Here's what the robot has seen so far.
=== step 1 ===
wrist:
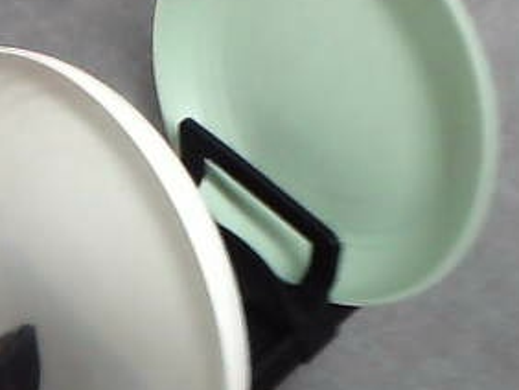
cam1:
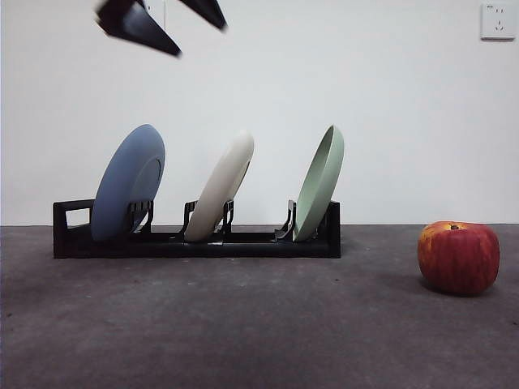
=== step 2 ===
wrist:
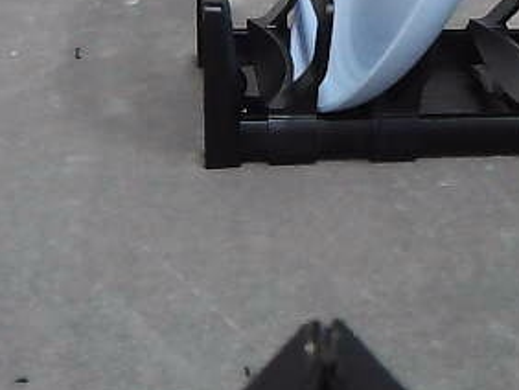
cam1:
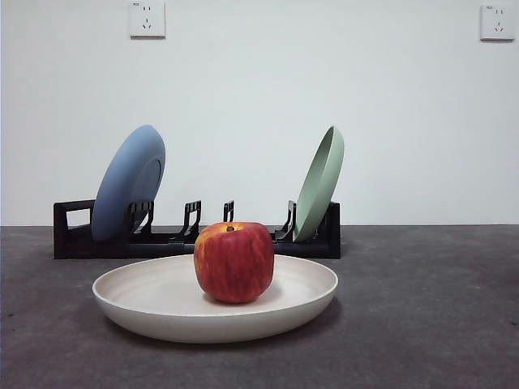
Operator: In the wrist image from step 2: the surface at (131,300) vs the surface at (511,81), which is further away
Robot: the surface at (511,81)
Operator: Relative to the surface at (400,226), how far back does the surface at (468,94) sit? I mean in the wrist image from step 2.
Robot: ~9cm
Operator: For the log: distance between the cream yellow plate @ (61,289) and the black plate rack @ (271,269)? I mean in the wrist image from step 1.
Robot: ~12cm
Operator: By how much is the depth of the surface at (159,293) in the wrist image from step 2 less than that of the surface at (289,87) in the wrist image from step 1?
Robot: 10cm
